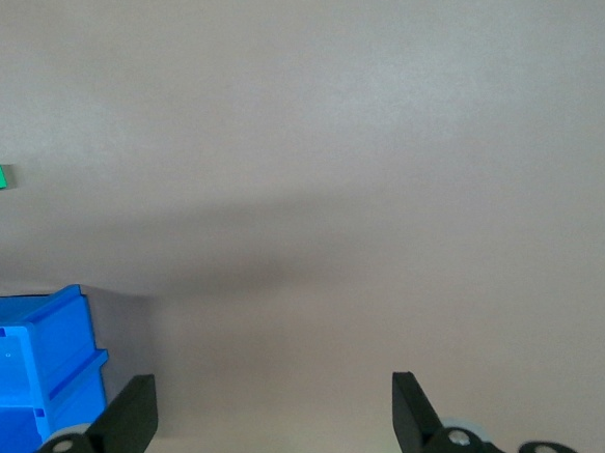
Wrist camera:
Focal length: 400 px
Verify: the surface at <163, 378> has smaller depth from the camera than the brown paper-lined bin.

I can't spot any brown paper-lined bin.

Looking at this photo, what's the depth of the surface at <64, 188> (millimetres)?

612 millimeters, roughly.

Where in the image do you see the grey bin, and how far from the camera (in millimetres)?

I can't find the grey bin in this picture.

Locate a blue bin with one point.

<60, 346>

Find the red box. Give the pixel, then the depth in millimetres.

No red box in view, so I can't say.

